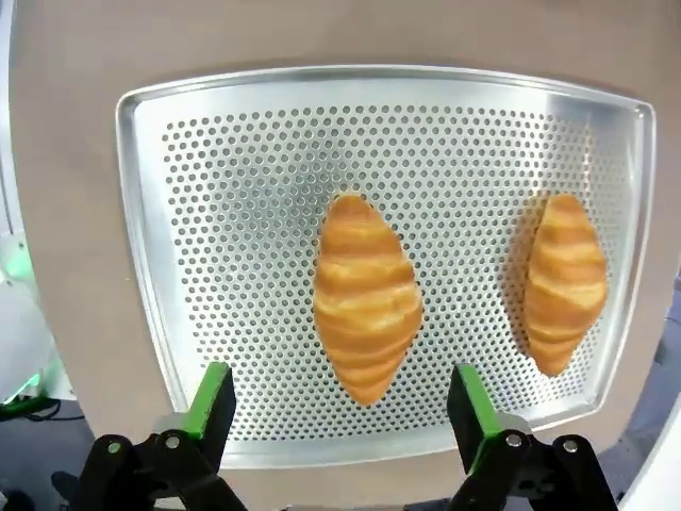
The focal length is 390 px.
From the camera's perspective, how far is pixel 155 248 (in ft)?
0.80

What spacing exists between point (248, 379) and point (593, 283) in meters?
0.26

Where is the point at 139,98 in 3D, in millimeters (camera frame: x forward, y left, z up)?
(208, 129, 106)

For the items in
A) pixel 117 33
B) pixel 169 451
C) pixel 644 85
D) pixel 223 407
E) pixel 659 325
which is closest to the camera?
pixel 169 451

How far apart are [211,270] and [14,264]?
1.116 feet

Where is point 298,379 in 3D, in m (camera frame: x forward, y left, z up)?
(0.284, 0.033, -0.088)

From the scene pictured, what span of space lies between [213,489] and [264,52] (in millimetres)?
228

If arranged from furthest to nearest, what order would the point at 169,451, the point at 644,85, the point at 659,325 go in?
the point at 659,325, the point at 644,85, the point at 169,451

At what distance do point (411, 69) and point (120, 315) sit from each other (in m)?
0.27

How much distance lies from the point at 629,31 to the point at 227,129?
0.33 metres

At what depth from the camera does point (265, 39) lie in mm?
208

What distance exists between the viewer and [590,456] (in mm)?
75

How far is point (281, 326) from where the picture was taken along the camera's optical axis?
0.27 metres

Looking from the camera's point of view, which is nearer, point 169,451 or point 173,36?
point 169,451

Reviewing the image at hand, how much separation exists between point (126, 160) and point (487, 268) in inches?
10.30

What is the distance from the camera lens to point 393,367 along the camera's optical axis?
0.812ft

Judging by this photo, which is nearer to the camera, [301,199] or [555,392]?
[301,199]

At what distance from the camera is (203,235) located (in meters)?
0.24

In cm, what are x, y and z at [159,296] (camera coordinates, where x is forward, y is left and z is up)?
(25.4, 13.1, -2.4)

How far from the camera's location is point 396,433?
309 millimetres

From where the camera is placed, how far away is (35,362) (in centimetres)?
39.5

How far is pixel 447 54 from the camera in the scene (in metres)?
0.22
